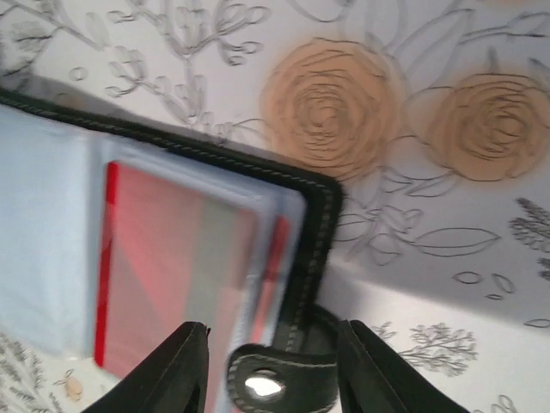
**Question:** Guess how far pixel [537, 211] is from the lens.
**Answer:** Approx. 4 in

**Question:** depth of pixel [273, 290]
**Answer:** Approx. 4 in

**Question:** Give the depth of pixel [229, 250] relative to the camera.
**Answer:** Approx. 4 in

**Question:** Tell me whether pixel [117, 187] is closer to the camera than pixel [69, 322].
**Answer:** Yes

